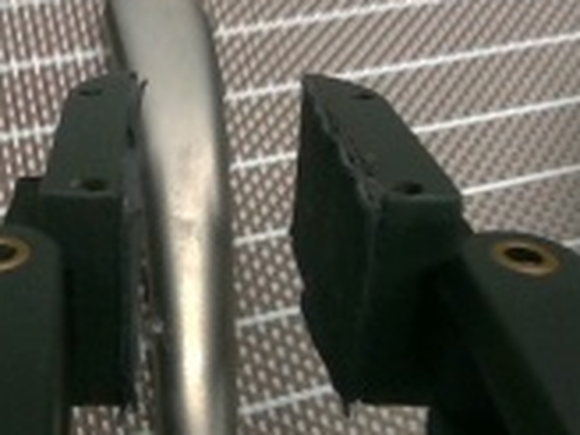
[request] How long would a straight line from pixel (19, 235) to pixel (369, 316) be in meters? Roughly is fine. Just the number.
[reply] 0.04
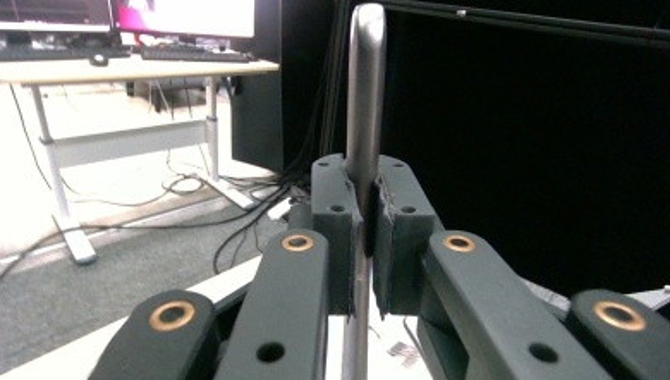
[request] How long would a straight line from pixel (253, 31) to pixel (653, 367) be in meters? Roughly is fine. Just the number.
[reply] 1.94
